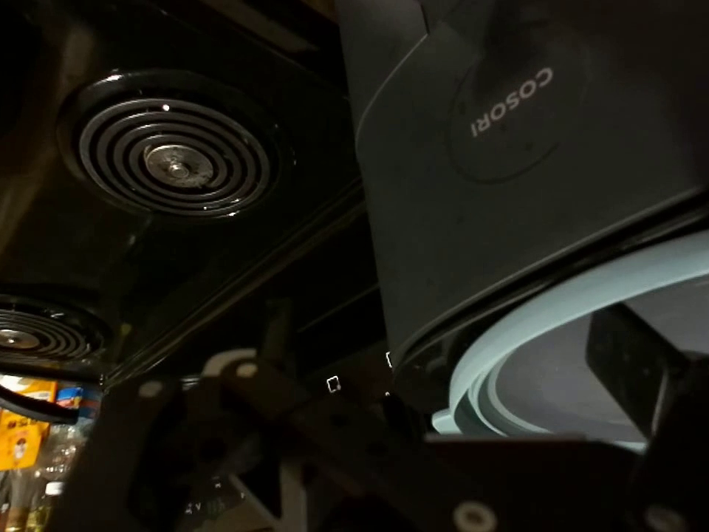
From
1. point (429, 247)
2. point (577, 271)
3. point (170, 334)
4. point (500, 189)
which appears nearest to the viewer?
point (577, 271)

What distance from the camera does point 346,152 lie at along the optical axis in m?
0.463

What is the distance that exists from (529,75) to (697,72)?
0.055 m

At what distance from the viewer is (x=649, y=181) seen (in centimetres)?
15.0

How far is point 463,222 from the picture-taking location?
20.1cm

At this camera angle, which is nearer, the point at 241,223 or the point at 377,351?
the point at 377,351

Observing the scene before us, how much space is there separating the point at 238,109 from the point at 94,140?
0.380 ft

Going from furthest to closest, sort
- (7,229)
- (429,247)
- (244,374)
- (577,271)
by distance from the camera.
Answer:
(7,229) > (429,247) > (577,271) > (244,374)

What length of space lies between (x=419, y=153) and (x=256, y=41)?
0.193 metres

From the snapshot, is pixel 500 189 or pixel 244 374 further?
pixel 500 189

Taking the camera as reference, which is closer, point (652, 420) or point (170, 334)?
point (652, 420)

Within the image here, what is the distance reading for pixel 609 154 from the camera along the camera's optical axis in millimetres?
162

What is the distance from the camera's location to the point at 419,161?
23.3cm

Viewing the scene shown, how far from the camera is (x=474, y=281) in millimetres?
190

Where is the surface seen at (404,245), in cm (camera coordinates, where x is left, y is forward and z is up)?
(-2.1, 23.4, 0.9)

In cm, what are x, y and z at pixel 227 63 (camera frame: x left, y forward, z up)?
(8.8, 37.5, 14.1)

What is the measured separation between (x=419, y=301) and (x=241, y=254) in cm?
40.2

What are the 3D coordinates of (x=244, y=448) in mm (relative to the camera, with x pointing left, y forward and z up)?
(24, 115, -39)

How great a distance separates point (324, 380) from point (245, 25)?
0.284 meters

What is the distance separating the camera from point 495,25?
0.212 m

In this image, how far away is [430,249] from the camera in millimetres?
215

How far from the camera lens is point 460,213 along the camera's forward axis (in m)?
0.204

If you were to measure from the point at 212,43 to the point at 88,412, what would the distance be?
0.810 m
